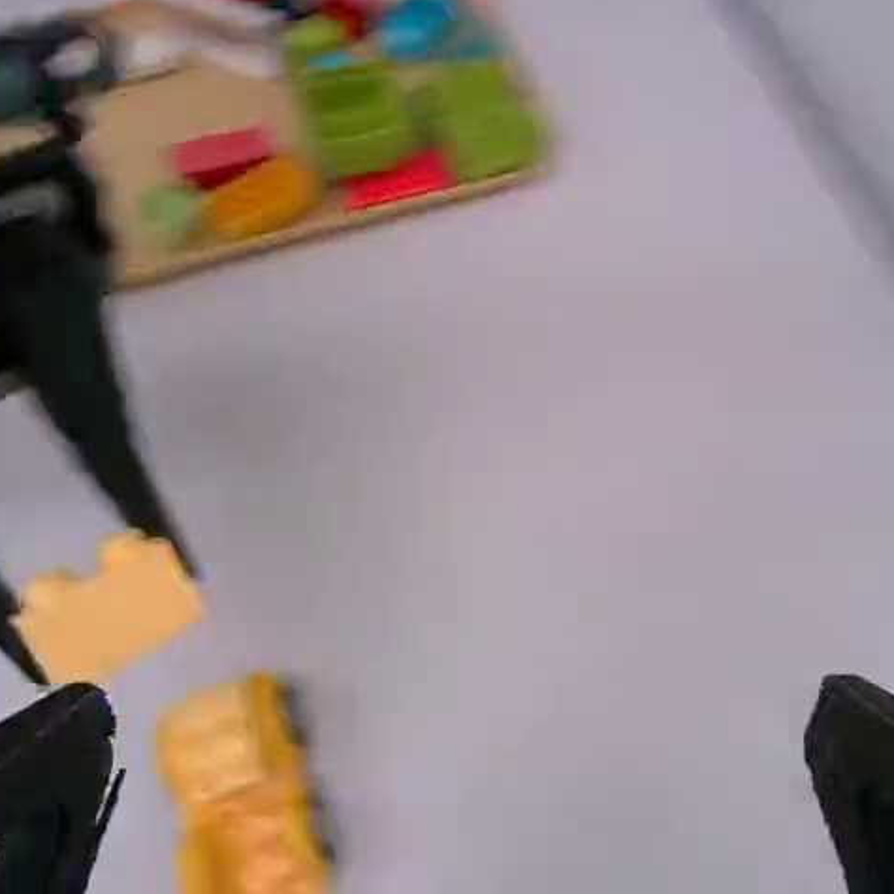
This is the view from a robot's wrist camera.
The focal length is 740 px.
If the gripper moves 30cm forward, will its fingertips undershoot the curved yellow plastic block at (279, 189)? True or false?
=> true
gripper left or right of the curved yellow plastic block at (279, 189)?
=> right
Is the curved yellow plastic block at (279, 189) closer to the camera than the small yellow block at (87, 625)? Answer closer if so, farther if not.
=> farther
Should the robot shift its gripper right or left to close the space between the gripper and the small yellow block at (87, 625)?
=> left
What's the vertical direction in the image for the gripper to approach the curved yellow plastic block at (279, 189)?
=> up
Which direction in the image, down or up, should the small yellow block at (87, 625) be moved toward the curved yellow plastic block at (279, 189)?
=> up
